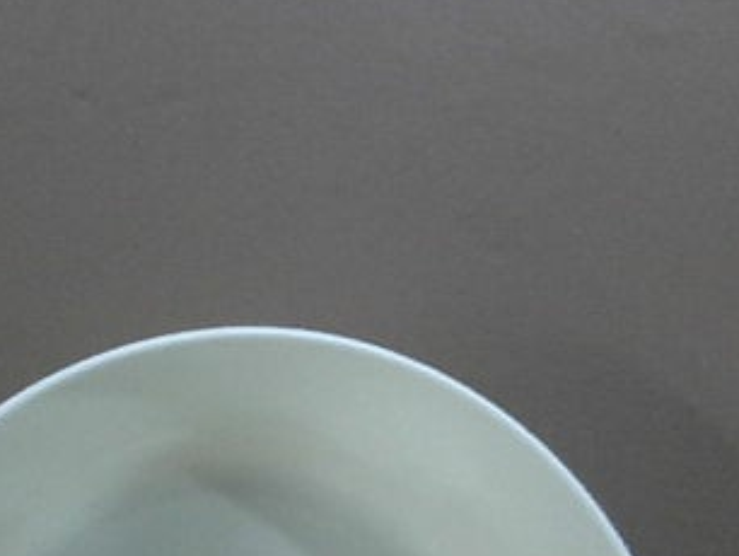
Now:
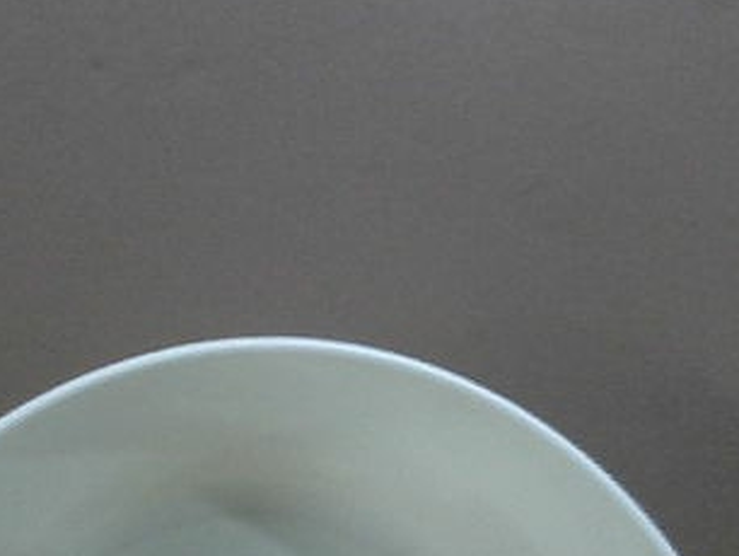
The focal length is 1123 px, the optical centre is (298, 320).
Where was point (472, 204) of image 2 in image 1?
[428, 221]
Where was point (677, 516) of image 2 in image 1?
[616, 506]
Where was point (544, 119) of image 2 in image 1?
[494, 144]
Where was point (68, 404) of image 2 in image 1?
[63, 399]
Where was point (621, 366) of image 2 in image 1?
[565, 369]
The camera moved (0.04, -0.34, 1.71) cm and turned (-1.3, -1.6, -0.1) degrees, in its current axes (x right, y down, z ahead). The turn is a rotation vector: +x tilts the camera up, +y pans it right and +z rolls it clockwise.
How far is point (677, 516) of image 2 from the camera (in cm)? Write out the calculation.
In image 1: (616, 506)
Lens distortion: small
Corrected for the turn = (616, 506) rotated by (1.3, 1.6, 0.1) degrees = (649, 482)
Parallax in y = 482 - 516 = -34 px
Pixels from centre = 482 - 320 = 162 px
Depth = (focal length * move down - pixels from centre * move ahead) / parallax = (1123 * (-0.34) - 162 * 1.71) / (-34) = (-381.82 - 277.02) / (-34) = -658.84 / (-34) = 19.4 cm
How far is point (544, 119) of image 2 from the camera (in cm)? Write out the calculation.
In image 1: (494, 144)
Lens distortion: small
Corrected for the turn = (494, 144) rotated by (1.3, 1.6, 0.1) degrees = (528, 117)
Parallax in x = 528 - 544 = -16 px
Pixels from centre = 528 - 298 = 230 px
Depth = (focal length * move right - pixels from centre * move ahead) / parallax = (1123 * 0.04 - 230 * 1.71) / (-16) = (44.92 - 393.3) / (-16) = -348.38 / (-16) = 21.8 cm
